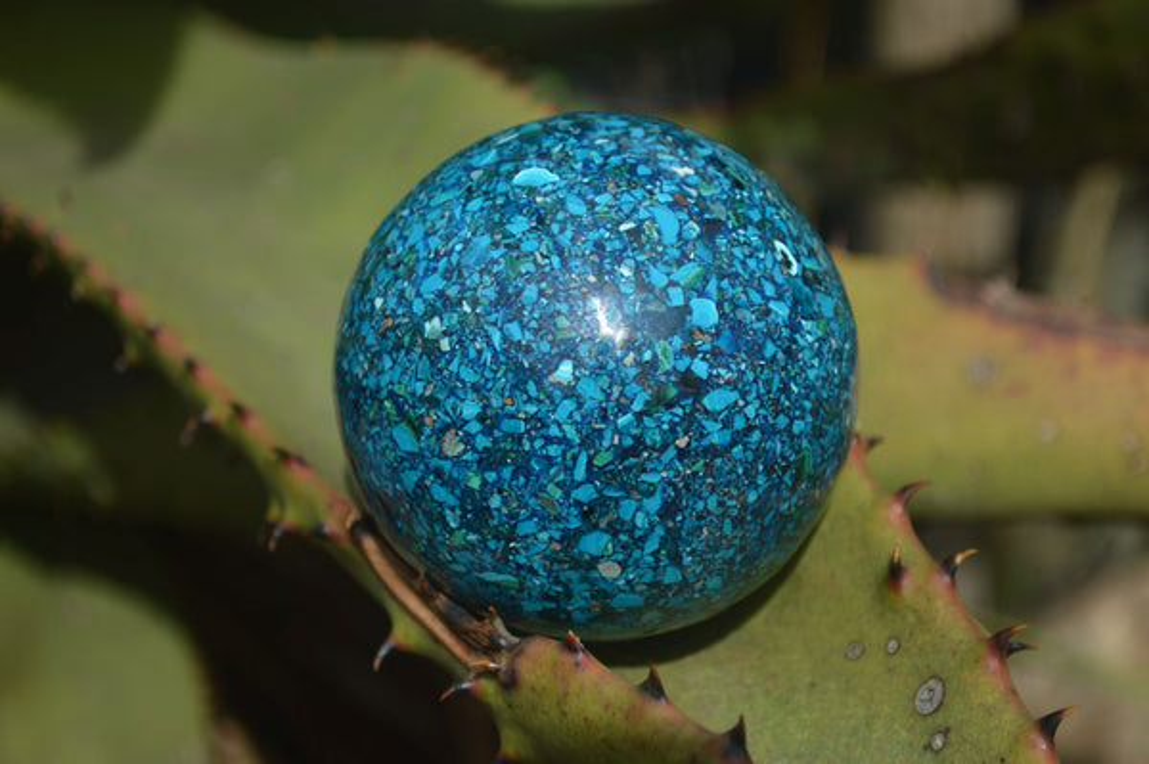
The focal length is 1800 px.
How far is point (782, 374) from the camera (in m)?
0.207
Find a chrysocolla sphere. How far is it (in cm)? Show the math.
Position in the image: (596, 378)
Opposite edges: (531, 125), (661, 630)
Size in pixels = √((661 - 531)² + (630 - 125)²) = 521 px
True size ≈ 6.0 cm
Depth = focal length × true size / size in pixels = 1800 × 6.0 / 521 = 20.7 cm
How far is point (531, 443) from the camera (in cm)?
20.2
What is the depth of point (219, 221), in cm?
27.9
